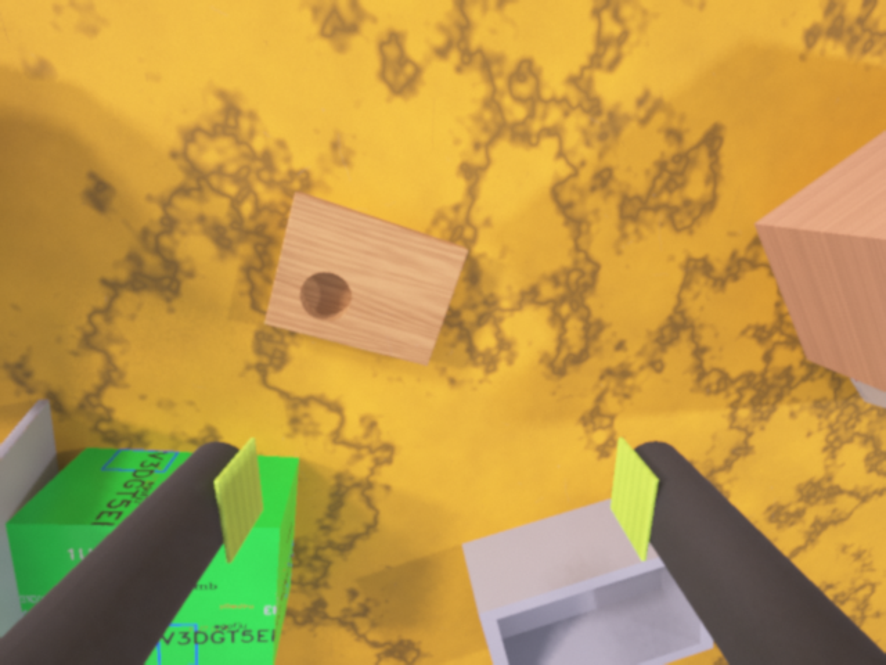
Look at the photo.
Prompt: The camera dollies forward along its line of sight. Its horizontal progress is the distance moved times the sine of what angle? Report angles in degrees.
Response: 21 deg

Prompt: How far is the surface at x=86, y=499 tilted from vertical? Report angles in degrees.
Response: 0 deg

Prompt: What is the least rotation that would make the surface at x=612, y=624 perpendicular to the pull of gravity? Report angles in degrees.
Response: 90 deg

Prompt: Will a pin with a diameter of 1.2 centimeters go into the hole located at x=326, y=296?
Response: Yep

